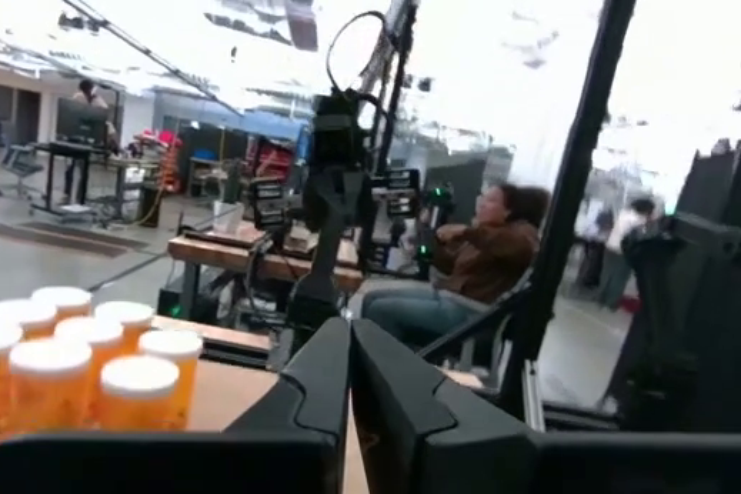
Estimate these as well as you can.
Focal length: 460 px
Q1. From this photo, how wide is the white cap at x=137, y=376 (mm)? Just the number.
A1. 44

